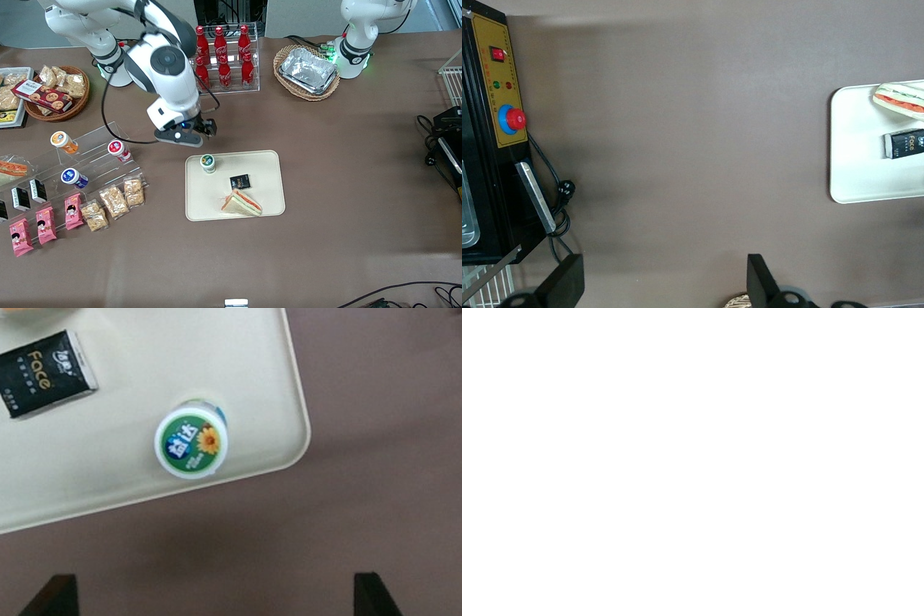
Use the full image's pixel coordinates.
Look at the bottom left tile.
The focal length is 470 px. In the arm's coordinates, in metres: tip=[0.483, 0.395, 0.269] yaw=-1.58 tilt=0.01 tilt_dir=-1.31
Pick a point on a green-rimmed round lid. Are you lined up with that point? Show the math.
Green-rimmed round lid: pixel (191, 439)
Spot straight below the gripper: (237, 436)
Error right in the image ≈ -0.030 m
Error up in the image ≈ 0.014 m
Image right, in the arm's axes = (cos(yaw), sin(yaw)) = (cos(-1.58), sin(-1.58)) = (-0.009, -1.000)
Image up, in the arm's axes = (-sin(yaw), cos(yaw)) = (1.000, -0.009)
Move = error right × image right + error up × image up = -0.030 × (-0.009, -1.000) + 0.014 × (1.000, -0.009) = (0.014, 0.030) m
Goal = tip + move = (0.483, 0.395) + (0.014, 0.030) = (0.497, 0.425) m
Distance to move = √(0.014² + 0.030²) = 0.033 m
Lined up (within 0.02 m)? 0.033 ≥ 0.02, so no
